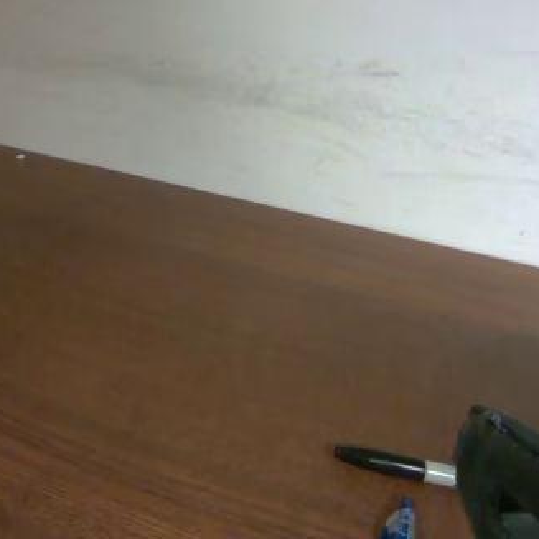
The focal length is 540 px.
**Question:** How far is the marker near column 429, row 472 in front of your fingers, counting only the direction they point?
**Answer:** 147 millimeters

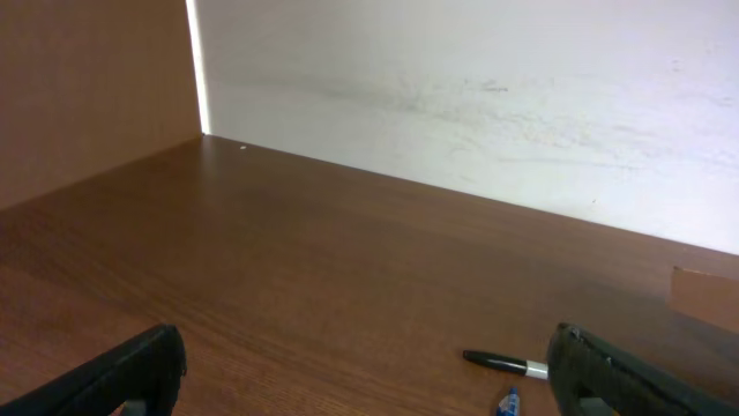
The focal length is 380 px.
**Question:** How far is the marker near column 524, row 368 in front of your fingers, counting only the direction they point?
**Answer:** 147 millimeters

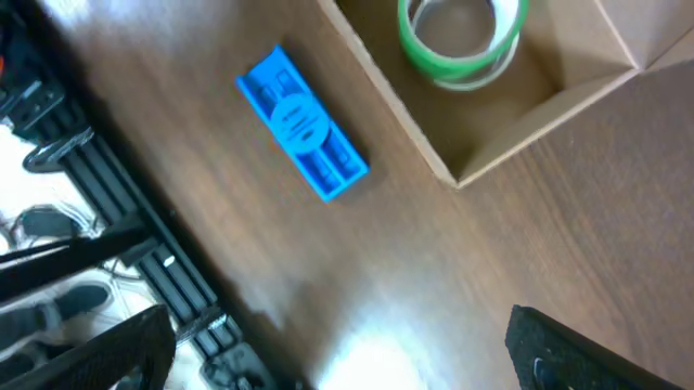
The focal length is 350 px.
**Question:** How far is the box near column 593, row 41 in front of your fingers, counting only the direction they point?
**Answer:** 189 millimeters

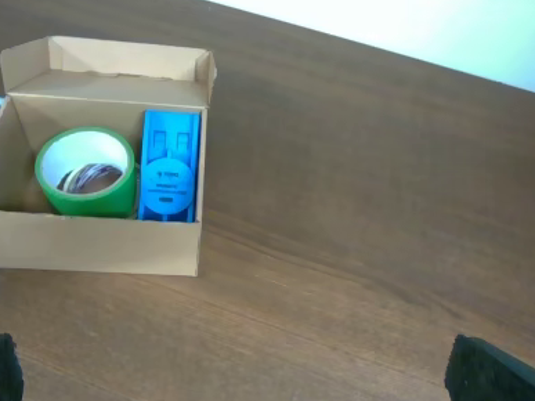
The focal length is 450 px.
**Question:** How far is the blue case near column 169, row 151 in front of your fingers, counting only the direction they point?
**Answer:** 339 millimeters

